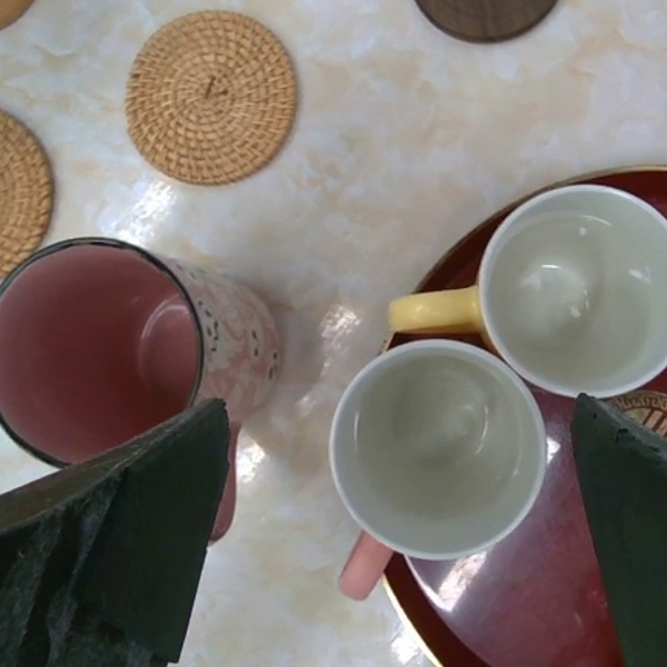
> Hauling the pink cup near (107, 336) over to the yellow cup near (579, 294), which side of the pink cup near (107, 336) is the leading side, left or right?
right
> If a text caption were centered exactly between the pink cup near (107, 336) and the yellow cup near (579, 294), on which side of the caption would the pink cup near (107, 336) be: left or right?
left
